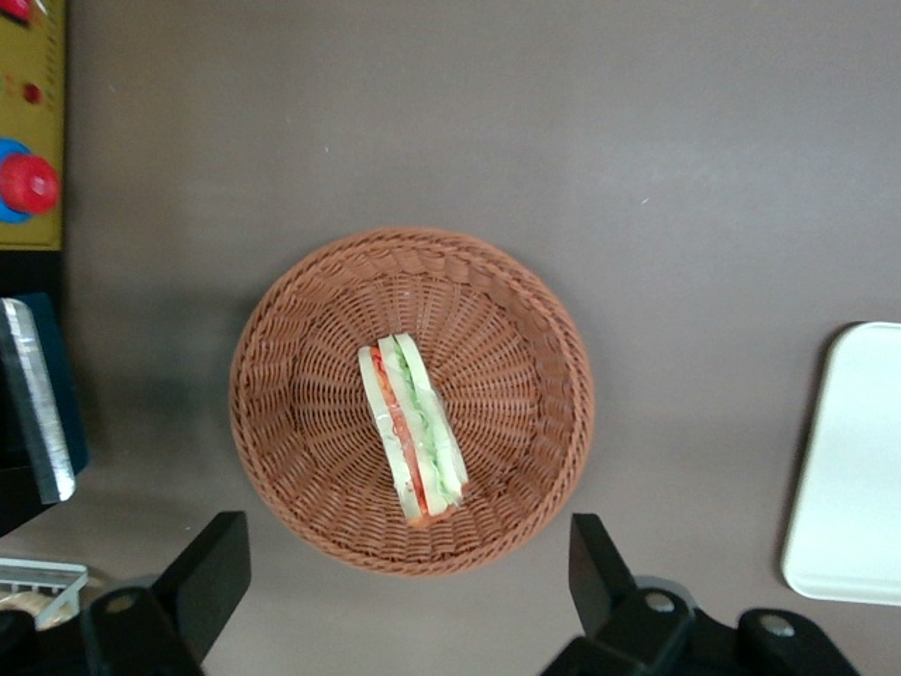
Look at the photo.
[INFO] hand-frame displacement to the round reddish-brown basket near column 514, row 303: right by 6.2 cm, up by 3.9 cm, forward by 28.6 cm
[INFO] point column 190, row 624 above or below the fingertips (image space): below
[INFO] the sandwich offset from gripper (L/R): left by 1.9 cm
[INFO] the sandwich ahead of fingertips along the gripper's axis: 23.5 cm
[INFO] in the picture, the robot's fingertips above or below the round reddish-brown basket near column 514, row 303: below
